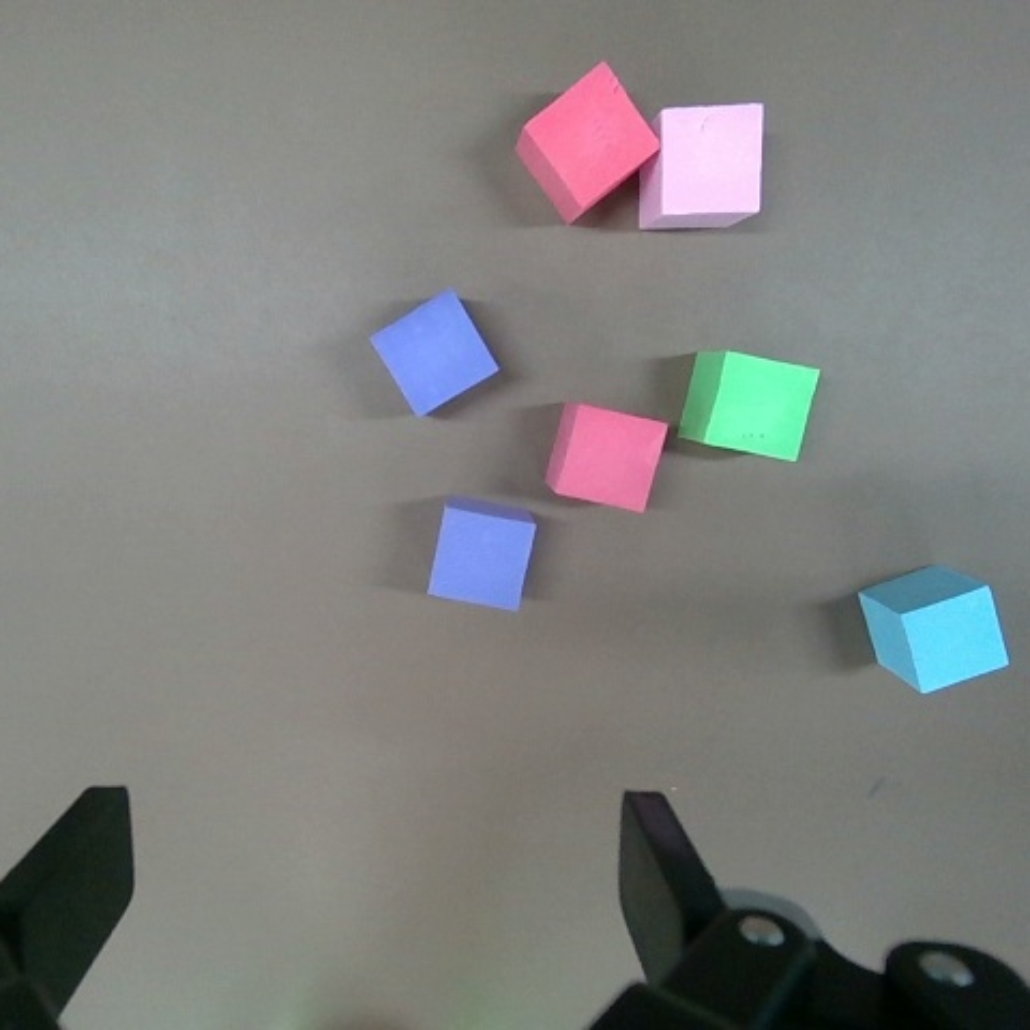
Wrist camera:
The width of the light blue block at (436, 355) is 2.4in.
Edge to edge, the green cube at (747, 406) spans 3.1in.
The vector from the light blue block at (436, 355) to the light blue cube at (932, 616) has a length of 14.6in.
